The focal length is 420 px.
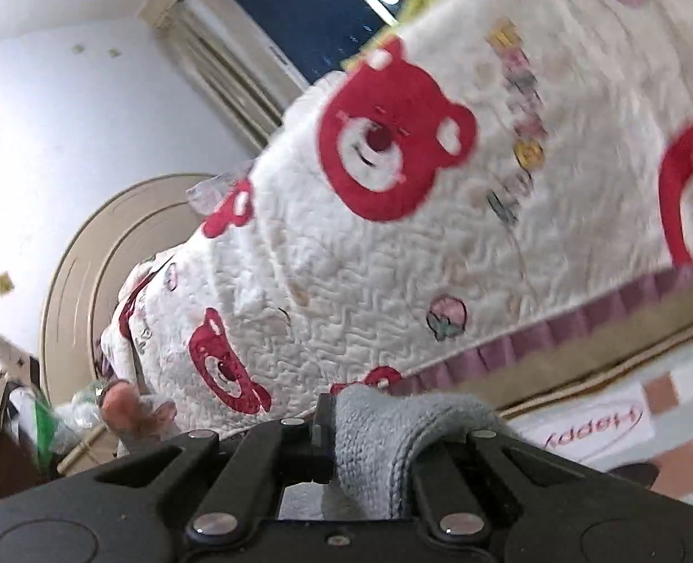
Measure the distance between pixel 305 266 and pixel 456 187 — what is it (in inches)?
10.60

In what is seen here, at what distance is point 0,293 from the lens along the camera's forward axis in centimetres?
115.4

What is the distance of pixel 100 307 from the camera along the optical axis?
137.8 centimetres

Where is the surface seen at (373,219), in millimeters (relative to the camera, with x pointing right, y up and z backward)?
(38, 87, -583)

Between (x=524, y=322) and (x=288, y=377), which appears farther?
(x=288, y=377)

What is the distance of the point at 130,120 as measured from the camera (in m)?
1.821

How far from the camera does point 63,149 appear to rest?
152.3cm

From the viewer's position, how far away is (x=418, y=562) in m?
0.048

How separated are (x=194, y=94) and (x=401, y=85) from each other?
2.063 m

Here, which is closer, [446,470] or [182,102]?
[446,470]

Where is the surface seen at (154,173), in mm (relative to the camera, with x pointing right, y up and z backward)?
(-912, 528, -1804)

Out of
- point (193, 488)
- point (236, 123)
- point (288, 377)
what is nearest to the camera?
point (193, 488)

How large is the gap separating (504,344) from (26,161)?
1925 millimetres

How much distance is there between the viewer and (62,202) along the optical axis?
1.449 m

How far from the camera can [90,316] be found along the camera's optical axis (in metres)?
1.344

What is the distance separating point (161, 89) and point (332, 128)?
1.957 meters

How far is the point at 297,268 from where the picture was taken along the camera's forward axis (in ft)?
2.204
